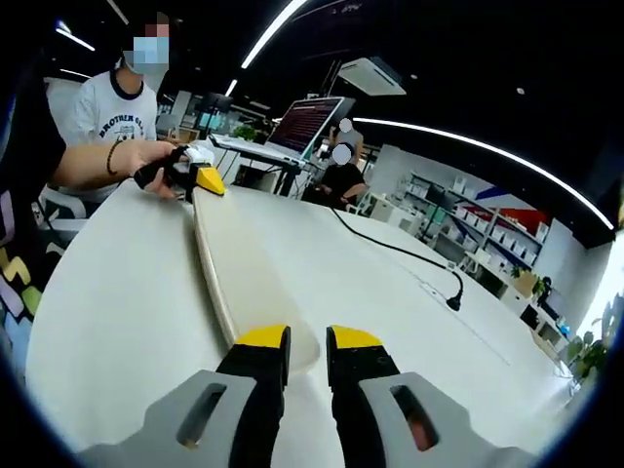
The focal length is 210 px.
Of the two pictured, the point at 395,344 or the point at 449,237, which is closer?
the point at 395,344

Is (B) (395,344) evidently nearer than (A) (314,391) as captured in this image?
No

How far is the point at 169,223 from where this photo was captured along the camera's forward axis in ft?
0.775

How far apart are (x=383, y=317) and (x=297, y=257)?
14.8cm

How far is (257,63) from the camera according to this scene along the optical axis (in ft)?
11.104

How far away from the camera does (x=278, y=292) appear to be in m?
0.146

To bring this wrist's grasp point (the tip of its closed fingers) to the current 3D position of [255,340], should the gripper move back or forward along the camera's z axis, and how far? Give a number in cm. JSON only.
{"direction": "back", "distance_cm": 4.2}

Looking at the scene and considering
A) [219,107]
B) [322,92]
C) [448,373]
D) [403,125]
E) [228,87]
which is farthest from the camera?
[228,87]

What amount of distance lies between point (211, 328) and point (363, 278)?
9.78 inches

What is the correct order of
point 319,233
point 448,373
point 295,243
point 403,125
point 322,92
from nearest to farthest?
1. point 448,373
2. point 295,243
3. point 319,233
4. point 322,92
5. point 403,125

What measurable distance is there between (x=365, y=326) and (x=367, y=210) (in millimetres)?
3495

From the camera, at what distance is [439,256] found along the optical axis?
0.799 m

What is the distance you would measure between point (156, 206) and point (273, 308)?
269mm

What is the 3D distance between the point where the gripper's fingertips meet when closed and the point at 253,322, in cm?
4.7

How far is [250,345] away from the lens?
0.266ft

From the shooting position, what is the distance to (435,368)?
0.164m

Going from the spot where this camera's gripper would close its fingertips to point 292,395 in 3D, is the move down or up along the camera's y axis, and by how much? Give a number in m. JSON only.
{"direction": "down", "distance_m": 0.056}

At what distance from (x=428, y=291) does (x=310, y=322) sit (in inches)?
12.55

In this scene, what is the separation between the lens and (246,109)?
490.4 centimetres

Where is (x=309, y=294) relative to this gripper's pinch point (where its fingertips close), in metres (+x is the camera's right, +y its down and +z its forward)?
(-0.010, 0.016, 0.100)

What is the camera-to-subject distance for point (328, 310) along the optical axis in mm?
213

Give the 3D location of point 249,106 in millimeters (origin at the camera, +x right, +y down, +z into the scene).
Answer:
(-1711, -3613, 4925)

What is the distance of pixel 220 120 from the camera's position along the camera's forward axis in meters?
3.237

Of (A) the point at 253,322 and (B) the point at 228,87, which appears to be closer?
(A) the point at 253,322

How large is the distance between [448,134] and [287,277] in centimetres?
429.3

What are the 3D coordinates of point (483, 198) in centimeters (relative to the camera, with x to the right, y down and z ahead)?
(401.9, -78.9, 341.9)

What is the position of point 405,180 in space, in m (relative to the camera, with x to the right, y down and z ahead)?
(2.613, -1.405, 5.022)
